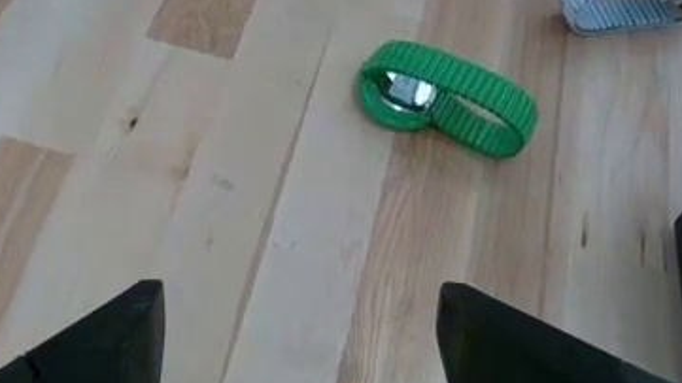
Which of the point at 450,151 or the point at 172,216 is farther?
the point at 450,151

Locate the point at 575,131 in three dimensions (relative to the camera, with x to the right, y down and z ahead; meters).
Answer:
(0.113, -0.029, 0.323)

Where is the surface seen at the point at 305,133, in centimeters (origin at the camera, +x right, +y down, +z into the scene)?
(-1.8, -2.8, 29.5)

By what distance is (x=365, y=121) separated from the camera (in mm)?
304

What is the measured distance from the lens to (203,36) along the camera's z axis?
12.15 inches

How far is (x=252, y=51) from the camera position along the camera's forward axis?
31.0cm

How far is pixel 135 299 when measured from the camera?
0.09 meters

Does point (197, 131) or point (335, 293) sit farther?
point (197, 131)

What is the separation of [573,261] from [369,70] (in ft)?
0.41

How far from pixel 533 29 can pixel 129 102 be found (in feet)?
0.71

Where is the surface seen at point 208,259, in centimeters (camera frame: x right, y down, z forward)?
(-5.7, 2.9, 26.0)

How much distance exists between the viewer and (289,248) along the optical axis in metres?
0.27

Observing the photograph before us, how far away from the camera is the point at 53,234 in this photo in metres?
0.25

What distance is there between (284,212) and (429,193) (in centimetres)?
6.9

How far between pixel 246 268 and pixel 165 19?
140 millimetres

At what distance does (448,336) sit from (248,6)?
0.26 meters

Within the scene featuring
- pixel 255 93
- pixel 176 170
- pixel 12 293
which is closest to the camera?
pixel 12 293

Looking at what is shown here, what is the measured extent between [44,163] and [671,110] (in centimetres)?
31.0

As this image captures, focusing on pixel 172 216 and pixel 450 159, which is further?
pixel 450 159

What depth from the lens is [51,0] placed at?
0.30m

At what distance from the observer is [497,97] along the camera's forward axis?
0.28 metres

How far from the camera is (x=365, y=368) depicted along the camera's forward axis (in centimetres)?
25.4

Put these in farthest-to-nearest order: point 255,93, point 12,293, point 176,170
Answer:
point 255,93 → point 176,170 → point 12,293
